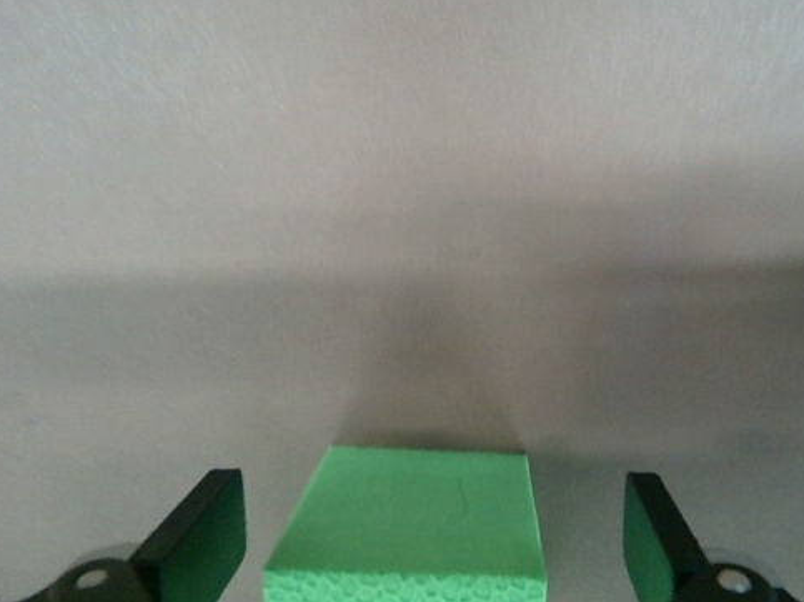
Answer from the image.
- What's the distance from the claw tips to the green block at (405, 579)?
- roughly 3.3 centimeters
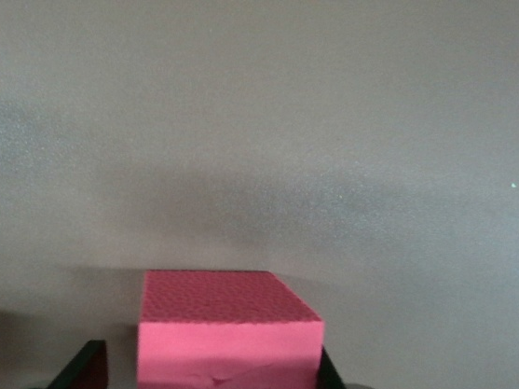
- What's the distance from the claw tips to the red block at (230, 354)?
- roughly 5.6 centimeters
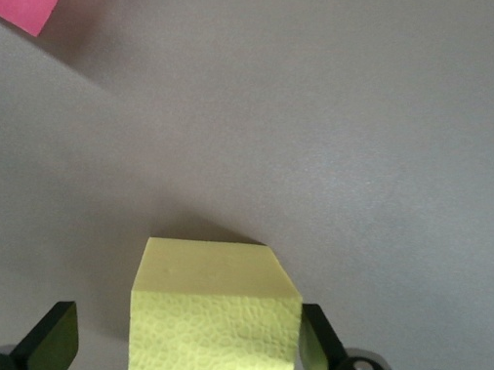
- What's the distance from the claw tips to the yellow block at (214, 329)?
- roughly 4.0 centimeters
